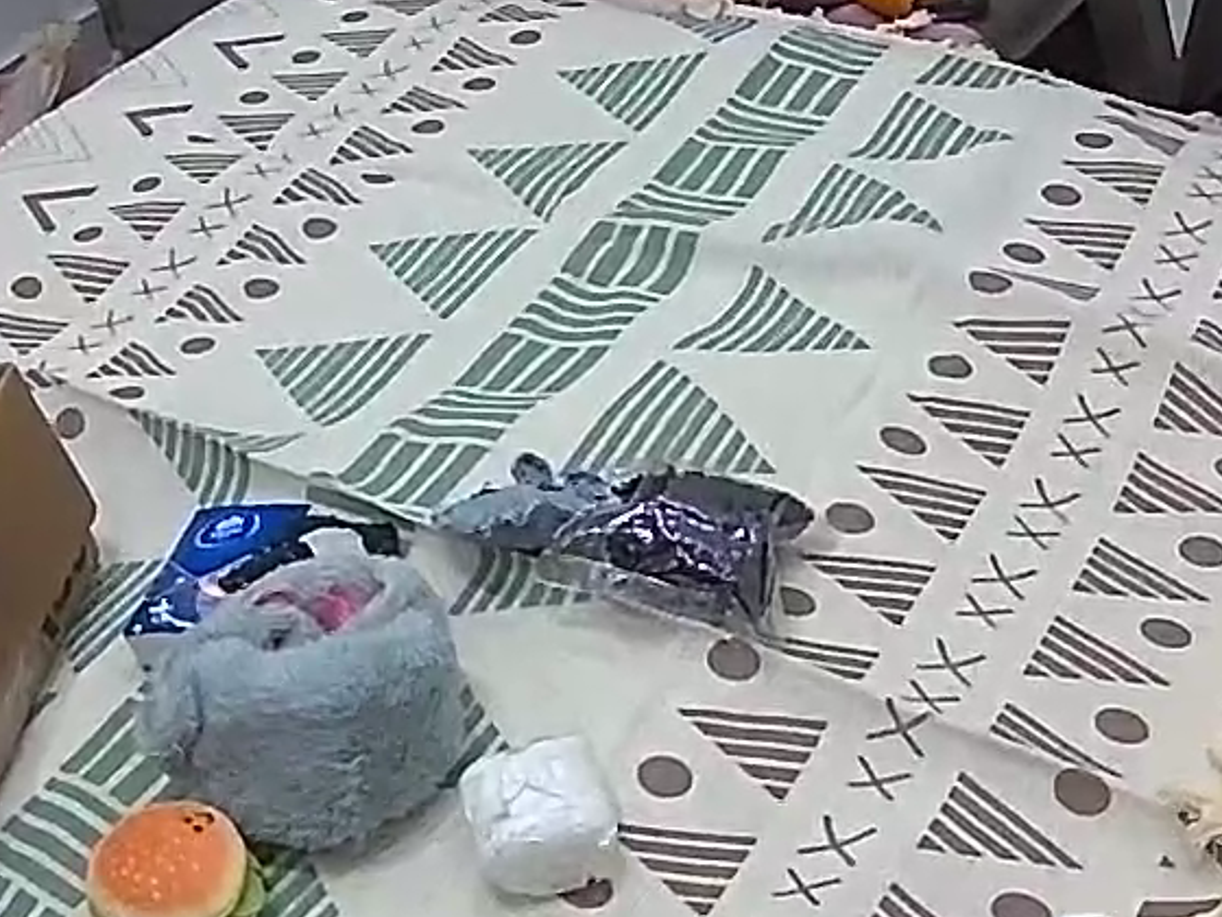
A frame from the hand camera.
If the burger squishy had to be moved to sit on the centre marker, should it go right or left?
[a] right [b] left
a
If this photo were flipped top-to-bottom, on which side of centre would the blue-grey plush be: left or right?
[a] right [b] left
b
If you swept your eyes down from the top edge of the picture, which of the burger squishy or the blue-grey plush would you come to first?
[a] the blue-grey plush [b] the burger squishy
a
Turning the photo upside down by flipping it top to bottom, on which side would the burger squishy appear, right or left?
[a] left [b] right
a
